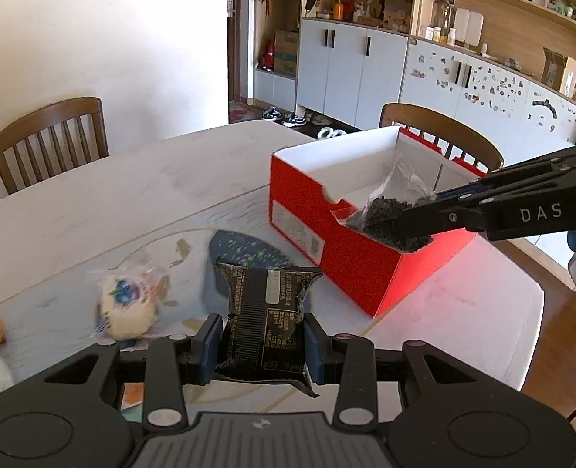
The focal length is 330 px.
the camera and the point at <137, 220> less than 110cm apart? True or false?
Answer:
true
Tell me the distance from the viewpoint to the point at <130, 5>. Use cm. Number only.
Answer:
87.2
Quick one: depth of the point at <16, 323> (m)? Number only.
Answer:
0.273
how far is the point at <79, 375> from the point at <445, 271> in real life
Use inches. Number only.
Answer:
17.3
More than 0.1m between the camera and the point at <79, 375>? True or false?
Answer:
false
